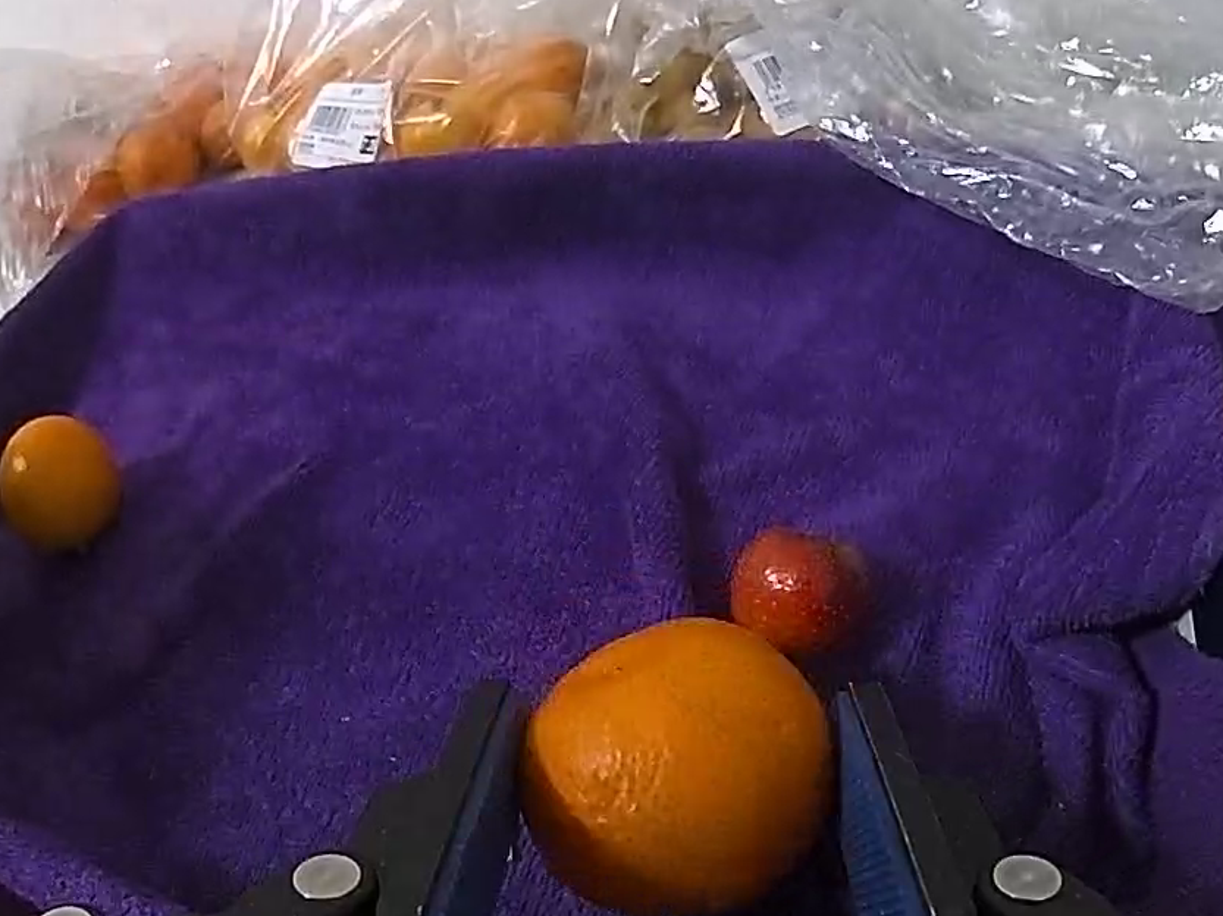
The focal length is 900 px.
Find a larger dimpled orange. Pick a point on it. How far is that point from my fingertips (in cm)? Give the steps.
Where the fingertips would meet: pixel (686, 722), depth ≈ 12.9 cm
Larger dimpled orange: pixel (677, 780), depth ≈ 9.4 cm
Ahead = object depth − fingertip depth = 9.4 − 12.9 = -3.5 cm
Right of the fingertips ≈ -0.1 cm
Down from the fingertips ≈ -0.3 cm
Distance = √(ahead² + right² + down²) = √((-3.5)² + (-0.1)² + (-0.3)²) = 3.5 cm
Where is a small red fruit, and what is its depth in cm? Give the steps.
Pixel: (797, 586)
Edge pixels: (740, 554), (855, 626)
Span in pixels = √((855 − 740)² + (626 − 554)²) = 136 px
Physical span ≈ 2.2 cm
Distance from the camera = focal length × physical span / span in pixels = 900 × 2.2 / 136 = 14.6 cm
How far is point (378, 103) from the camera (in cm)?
30.9
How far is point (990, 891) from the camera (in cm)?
7.5
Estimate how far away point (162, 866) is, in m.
0.14
